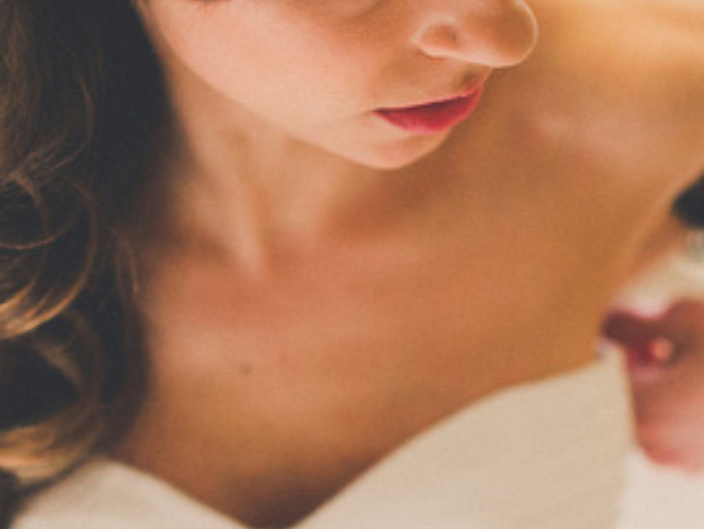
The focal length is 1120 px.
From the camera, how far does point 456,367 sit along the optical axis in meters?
0.86

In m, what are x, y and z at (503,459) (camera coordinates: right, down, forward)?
(0.11, 0.14, 0.83)

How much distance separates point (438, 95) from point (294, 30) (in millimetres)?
105

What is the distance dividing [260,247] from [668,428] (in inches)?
14.3

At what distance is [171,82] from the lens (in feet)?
2.44

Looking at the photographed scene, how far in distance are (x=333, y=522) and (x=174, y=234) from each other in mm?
238

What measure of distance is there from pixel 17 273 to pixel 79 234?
5cm

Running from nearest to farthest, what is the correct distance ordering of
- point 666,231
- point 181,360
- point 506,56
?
1. point 506,56
2. point 181,360
3. point 666,231

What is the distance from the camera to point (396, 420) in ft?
2.81

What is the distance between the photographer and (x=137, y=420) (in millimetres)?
820

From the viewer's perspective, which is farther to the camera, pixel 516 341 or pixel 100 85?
pixel 516 341

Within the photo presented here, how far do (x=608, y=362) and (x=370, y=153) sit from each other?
0.33 meters

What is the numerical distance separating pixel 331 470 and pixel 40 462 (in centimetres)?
22

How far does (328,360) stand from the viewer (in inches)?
33.2

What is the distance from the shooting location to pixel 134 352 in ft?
2.60

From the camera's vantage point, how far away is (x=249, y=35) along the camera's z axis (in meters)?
0.54

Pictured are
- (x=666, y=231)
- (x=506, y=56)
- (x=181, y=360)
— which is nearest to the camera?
(x=506, y=56)

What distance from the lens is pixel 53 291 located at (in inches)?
27.9

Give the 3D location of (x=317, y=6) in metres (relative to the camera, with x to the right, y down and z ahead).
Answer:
(-0.02, -0.12, 0.52)

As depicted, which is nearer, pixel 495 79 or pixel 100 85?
pixel 100 85

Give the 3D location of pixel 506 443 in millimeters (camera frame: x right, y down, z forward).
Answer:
(111, 131, 837)

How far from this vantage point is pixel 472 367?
865 millimetres

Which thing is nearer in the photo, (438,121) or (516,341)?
(438,121)
